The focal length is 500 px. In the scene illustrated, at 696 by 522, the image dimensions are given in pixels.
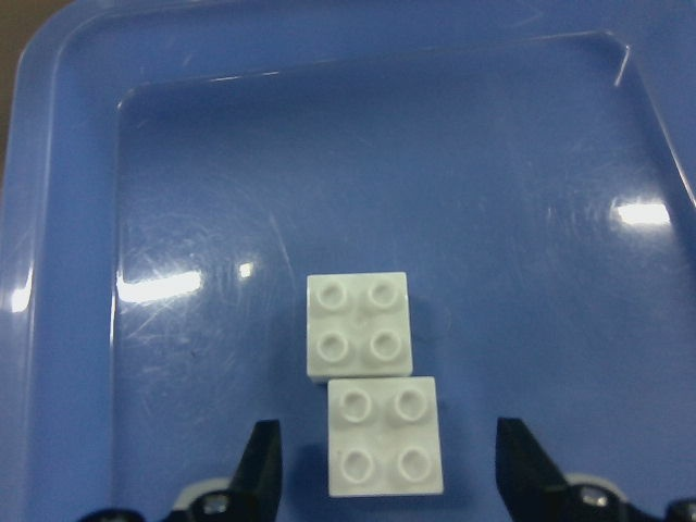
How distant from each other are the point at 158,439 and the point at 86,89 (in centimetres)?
13.4

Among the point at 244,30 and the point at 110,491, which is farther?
the point at 244,30

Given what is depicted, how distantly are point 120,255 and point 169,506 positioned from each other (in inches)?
3.50

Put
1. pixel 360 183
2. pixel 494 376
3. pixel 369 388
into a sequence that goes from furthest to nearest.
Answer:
1. pixel 360 183
2. pixel 494 376
3. pixel 369 388

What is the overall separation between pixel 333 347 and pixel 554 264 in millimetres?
87

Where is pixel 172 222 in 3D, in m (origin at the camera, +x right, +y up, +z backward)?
(-0.069, 0.013, -0.190)

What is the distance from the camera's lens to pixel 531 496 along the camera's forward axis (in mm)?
124

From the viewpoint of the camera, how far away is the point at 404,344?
0.152 metres

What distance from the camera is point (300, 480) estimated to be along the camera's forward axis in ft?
0.519

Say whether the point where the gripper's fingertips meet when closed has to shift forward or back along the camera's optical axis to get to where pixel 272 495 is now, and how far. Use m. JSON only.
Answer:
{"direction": "back", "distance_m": 0.022}

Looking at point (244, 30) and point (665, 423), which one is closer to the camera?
point (665, 423)

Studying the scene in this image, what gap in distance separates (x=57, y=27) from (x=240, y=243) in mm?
105

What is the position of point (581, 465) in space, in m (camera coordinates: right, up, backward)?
(0.071, -0.066, -0.158)

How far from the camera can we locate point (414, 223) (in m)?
0.188

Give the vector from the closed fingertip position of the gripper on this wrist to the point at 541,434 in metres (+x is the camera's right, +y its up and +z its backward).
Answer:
(0.049, 0.003, -0.002)

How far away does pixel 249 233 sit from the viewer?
188 mm

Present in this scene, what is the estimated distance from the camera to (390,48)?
21.4 cm

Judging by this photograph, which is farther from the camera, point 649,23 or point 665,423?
point 649,23

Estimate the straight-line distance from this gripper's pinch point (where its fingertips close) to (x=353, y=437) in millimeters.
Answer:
22

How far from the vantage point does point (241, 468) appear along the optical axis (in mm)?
124

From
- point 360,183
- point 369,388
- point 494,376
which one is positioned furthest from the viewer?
point 360,183

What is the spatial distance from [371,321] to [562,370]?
6.8 cm

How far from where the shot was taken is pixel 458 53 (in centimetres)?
21.5

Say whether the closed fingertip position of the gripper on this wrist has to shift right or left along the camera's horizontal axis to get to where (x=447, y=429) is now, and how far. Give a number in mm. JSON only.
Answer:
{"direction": "right", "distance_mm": 19}

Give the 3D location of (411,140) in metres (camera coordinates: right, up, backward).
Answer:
(0.023, 0.047, -0.201)

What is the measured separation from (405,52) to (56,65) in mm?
136

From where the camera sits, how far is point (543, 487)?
0.116 metres
